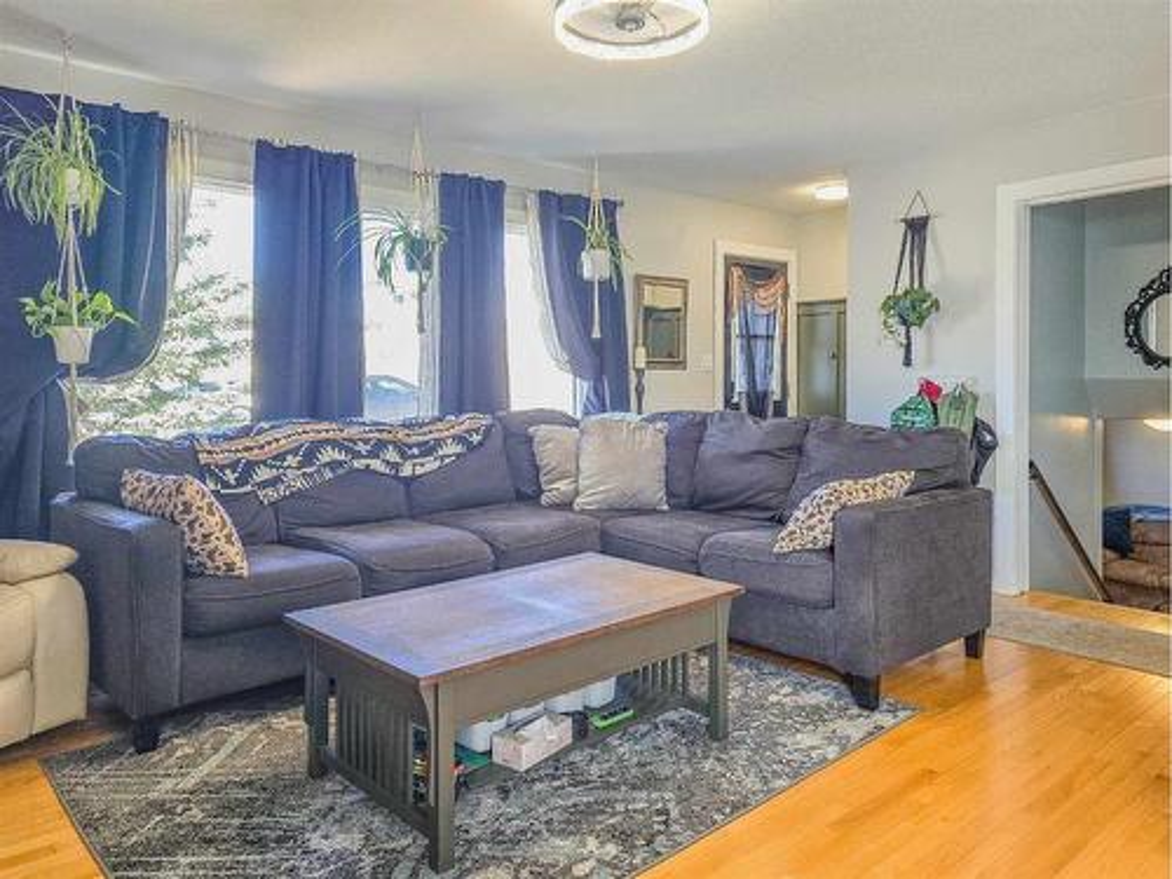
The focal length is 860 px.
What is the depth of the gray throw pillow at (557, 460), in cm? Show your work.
Opposite edges: (554, 423), (554, 507)
True span ≈ 40.7 cm
Span in pixels = 507 − 423 = 84 px
Distance from the camera = focal length × true span / span in pixels = 860 × 40.7 / 84 = 416.7 cm
